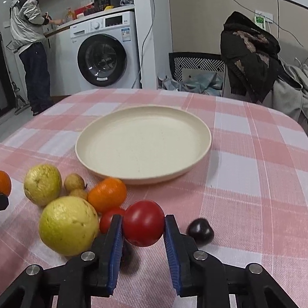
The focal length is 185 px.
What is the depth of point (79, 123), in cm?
36.7
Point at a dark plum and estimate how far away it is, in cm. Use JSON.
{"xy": [200, 232], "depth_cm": 14.5}
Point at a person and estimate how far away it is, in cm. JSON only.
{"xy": [32, 43], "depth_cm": 119.9}
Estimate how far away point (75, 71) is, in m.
1.522
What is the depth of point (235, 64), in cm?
73.3
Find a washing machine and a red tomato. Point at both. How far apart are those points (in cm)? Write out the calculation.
Washing machine: at (104, 55), depth ≈ 143.5 cm
Red tomato: at (144, 223), depth ≈ 10.1 cm
Offset across the image ≈ 120.5 cm
Depth offset = 143.5 - 10.1 = 133.4 cm
Straight-line distance = √(offset across the image² + depth offset²) = √(120.5² + 133.4²) = 179.8 cm
